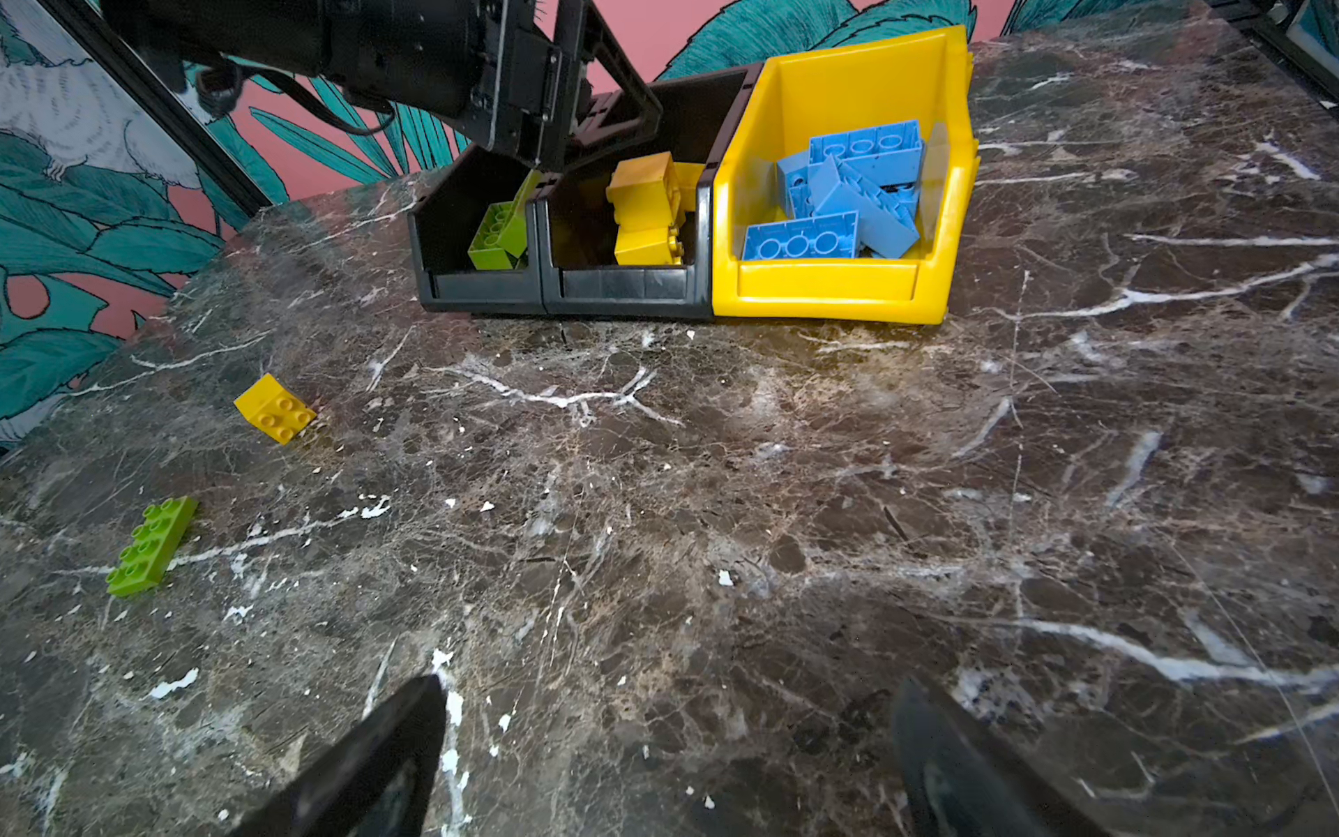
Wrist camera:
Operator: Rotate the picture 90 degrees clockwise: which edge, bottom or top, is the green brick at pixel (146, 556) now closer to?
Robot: Top
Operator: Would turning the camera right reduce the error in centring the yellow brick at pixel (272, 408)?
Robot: No
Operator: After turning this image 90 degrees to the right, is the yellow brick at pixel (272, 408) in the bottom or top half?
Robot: Top
